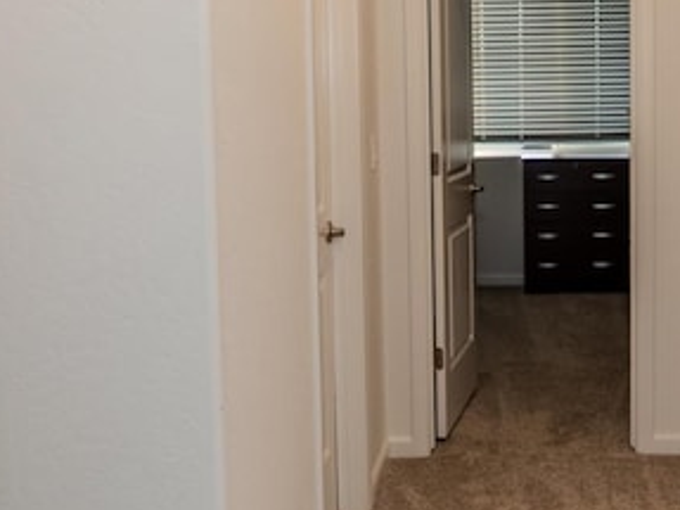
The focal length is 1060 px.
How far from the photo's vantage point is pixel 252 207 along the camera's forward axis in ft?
6.50

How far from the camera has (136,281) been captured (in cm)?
175

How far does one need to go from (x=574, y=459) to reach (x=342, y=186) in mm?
1378

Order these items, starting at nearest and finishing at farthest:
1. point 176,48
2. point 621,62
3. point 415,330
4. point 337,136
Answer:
point 176,48
point 337,136
point 415,330
point 621,62

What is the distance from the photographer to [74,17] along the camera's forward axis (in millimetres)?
1713

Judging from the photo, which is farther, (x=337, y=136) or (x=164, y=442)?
(x=337, y=136)

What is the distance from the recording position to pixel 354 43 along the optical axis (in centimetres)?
326

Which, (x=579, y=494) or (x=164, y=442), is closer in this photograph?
(x=164, y=442)

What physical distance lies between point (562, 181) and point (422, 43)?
10.4ft

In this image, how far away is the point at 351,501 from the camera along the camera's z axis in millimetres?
3408

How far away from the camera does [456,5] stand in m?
4.14

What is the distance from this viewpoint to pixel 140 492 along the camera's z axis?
1809mm

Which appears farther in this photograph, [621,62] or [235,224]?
[621,62]

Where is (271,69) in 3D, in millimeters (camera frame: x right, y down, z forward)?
(-133, -365, 2106)

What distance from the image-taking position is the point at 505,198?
23.5ft

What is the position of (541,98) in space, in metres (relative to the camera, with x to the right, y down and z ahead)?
(1.38, -1.08, 7.14)

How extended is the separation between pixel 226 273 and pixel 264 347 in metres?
0.30

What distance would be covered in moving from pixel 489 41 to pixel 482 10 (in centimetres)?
21

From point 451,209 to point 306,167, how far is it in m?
1.74

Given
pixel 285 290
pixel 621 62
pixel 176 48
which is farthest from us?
pixel 621 62

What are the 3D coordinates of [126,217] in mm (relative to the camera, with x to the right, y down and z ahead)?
(-333, -62, 1748)

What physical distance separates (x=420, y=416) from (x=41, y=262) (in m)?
2.34

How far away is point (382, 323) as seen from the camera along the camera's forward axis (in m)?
3.78
